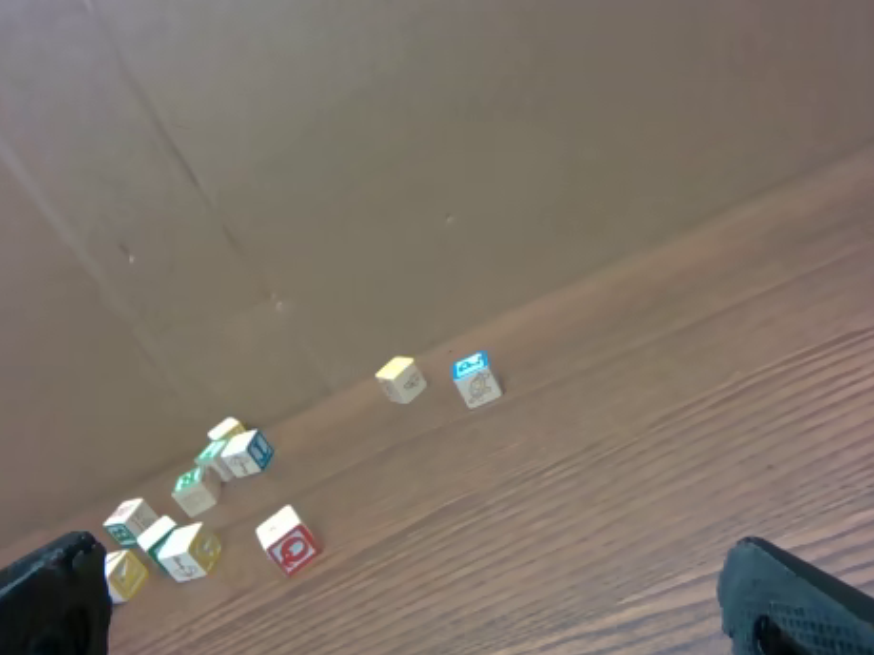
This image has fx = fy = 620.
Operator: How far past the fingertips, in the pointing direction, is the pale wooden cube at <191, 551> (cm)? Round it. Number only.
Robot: 29
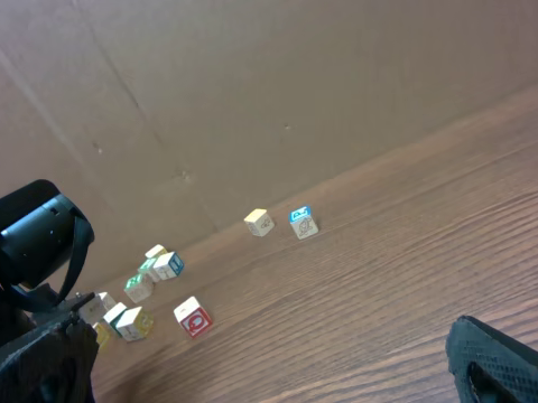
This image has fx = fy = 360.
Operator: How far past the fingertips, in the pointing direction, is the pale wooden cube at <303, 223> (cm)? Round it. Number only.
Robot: 36
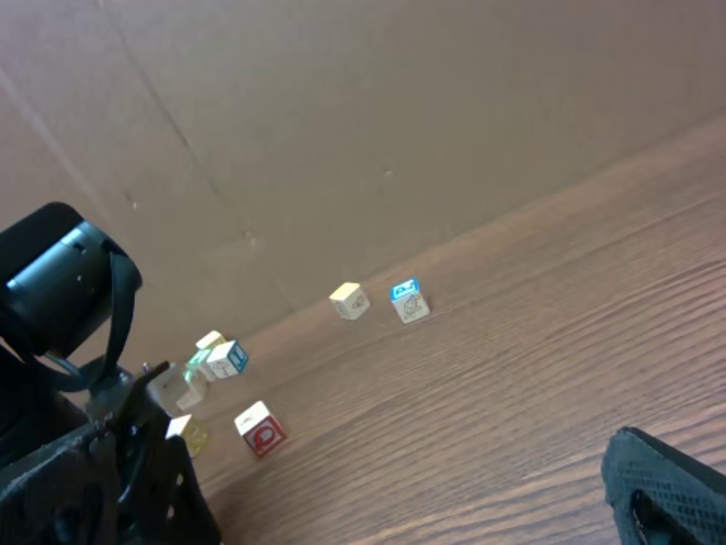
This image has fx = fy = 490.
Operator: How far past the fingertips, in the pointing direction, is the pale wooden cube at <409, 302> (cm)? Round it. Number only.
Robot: 36
